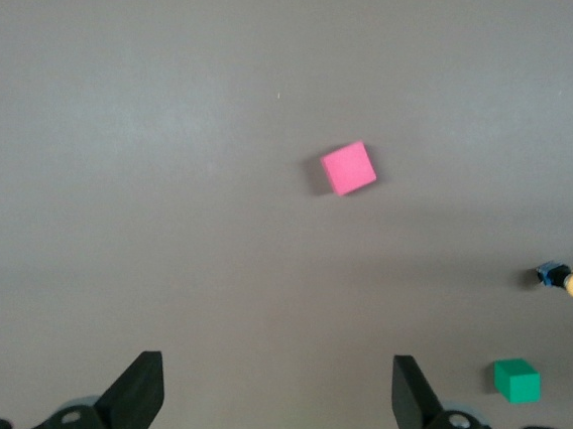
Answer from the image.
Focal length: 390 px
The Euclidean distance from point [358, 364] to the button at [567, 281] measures 348 millimeters.
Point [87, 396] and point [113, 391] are 674 millimeters apart.
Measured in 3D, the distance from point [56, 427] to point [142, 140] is 560 millimeters.
